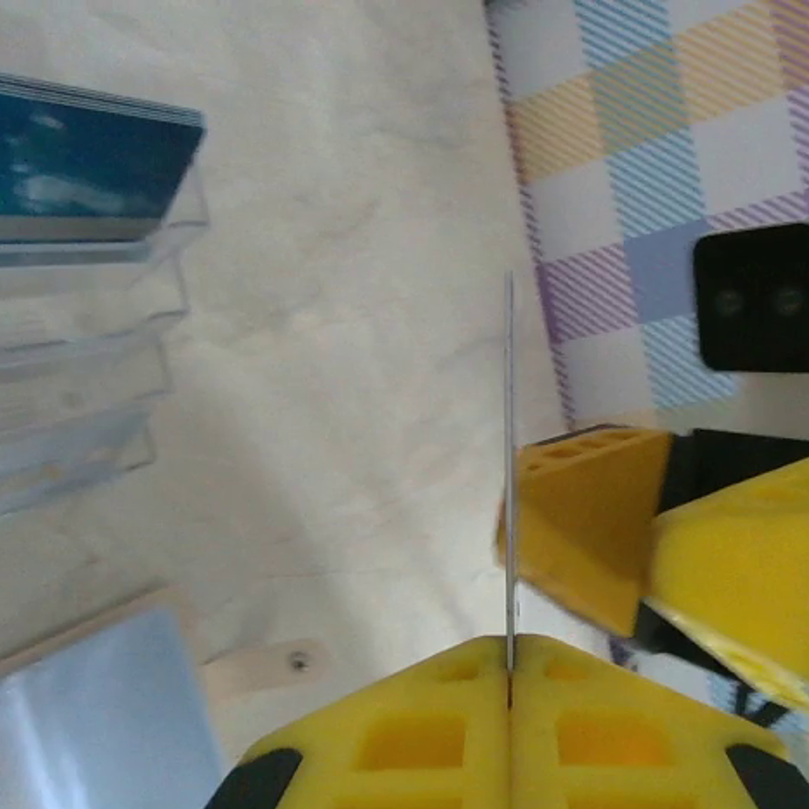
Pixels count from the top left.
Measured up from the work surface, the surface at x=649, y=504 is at 0.220 meters.
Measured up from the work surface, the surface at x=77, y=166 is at 0.099 meters.
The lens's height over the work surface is 0.279 meters.
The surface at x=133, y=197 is 0.092 meters above the work surface.
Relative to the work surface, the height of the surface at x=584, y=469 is 0.213 meters.
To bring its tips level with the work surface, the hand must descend 0.229 meters.
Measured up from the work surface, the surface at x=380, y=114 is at 0.000 meters.
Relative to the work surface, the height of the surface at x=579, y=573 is 0.208 meters.
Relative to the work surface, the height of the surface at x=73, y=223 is 0.083 meters.
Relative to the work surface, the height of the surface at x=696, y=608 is 0.245 meters.
